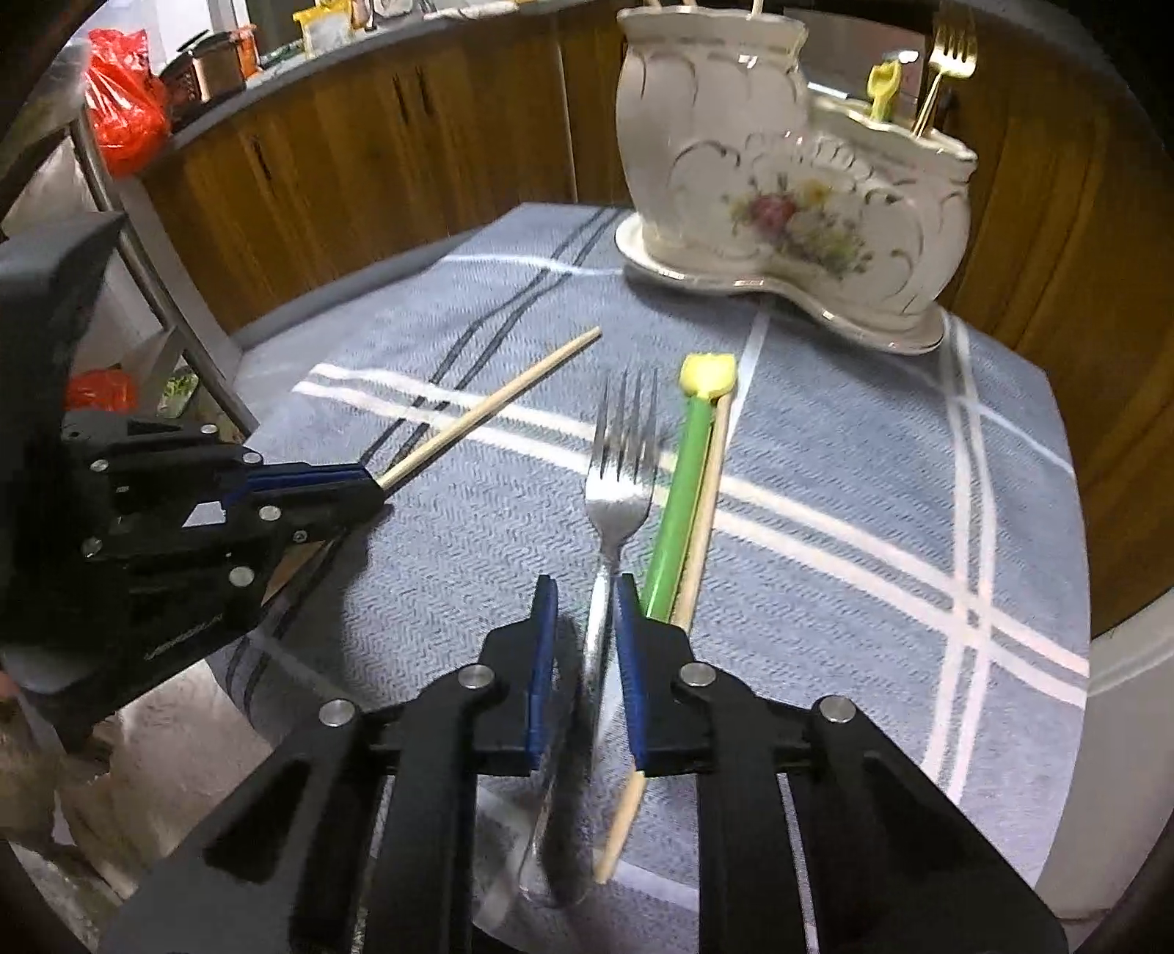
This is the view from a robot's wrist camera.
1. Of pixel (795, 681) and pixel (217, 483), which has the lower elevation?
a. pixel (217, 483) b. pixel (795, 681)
b
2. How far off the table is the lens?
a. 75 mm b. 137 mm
b
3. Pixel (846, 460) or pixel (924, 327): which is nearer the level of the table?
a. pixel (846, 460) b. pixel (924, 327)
a
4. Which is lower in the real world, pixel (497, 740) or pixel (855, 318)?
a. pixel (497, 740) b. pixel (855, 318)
b
